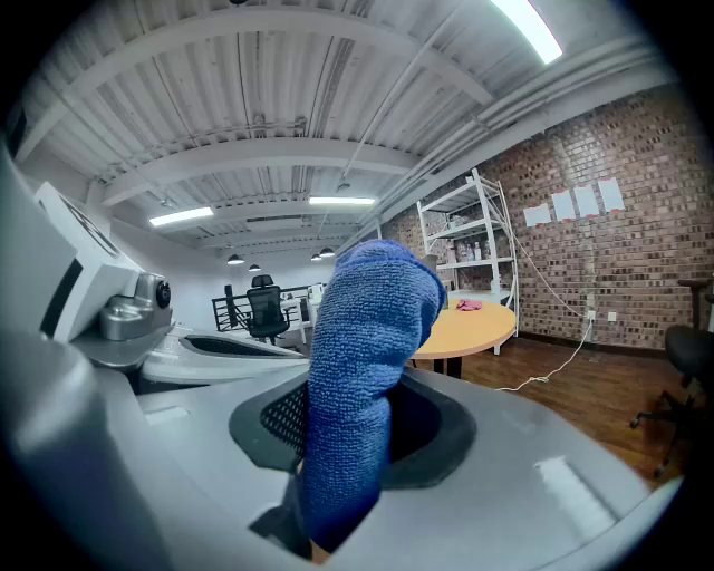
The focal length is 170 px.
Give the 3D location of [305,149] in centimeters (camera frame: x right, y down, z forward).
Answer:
(-67.6, -174.7, 181.8)

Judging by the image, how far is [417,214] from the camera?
3185 mm

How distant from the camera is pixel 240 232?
4624 millimetres

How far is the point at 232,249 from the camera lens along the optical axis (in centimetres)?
476.4

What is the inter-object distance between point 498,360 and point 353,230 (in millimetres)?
5197

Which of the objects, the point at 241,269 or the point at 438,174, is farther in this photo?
the point at 241,269

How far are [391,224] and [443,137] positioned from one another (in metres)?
2.34

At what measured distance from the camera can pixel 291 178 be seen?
276.5cm

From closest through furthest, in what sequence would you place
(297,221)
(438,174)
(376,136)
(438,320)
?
(438,320), (376,136), (438,174), (297,221)

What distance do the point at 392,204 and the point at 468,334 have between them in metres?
3.96

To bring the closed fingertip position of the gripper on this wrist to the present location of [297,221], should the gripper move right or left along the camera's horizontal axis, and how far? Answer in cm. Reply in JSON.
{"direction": "left", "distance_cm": 153.9}

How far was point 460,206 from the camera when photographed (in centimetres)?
220.1

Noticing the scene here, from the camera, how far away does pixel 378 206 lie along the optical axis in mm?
3824

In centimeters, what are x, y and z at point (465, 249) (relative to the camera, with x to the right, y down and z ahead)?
(130.8, -40.9, 179.9)

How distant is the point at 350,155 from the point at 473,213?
6.380 feet

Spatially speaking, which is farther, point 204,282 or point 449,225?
point 204,282

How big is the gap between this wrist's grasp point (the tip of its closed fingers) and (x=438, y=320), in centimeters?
86.4

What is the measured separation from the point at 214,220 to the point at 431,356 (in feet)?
15.01

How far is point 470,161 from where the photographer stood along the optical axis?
187.9cm

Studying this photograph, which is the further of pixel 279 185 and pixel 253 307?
pixel 279 185

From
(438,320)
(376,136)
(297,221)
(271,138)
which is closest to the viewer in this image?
(438,320)

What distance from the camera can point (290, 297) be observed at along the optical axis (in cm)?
322.9

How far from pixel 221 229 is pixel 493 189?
20.662 ft

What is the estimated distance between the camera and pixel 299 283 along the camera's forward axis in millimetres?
5448

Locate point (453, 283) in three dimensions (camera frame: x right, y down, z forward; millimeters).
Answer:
(1640, 10, 2630)

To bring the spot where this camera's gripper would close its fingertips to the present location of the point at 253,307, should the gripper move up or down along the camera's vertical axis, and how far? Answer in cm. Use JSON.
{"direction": "down", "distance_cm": 31.1}

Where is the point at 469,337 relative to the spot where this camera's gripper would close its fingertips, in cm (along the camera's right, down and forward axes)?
(43.9, 15.5, 45.5)
